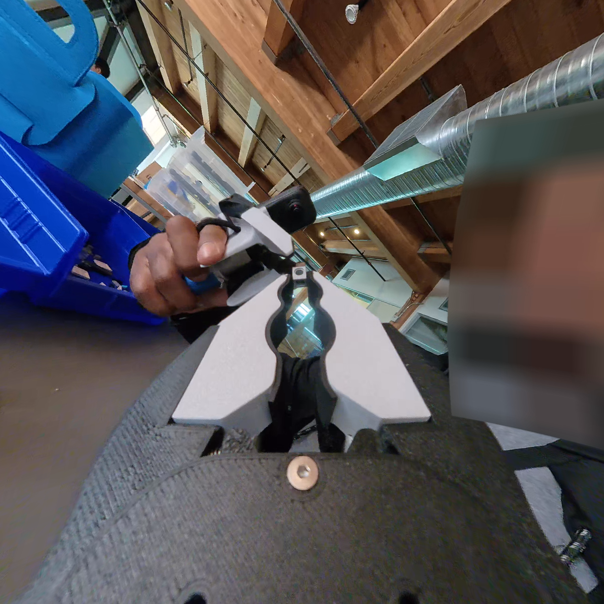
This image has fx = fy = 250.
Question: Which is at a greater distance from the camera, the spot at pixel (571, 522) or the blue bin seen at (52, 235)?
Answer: The blue bin seen at (52, 235) is deeper.

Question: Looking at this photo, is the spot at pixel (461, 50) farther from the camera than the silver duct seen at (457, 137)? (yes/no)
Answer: yes

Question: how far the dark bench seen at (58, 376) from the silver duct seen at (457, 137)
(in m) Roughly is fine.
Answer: About 2.1 m.

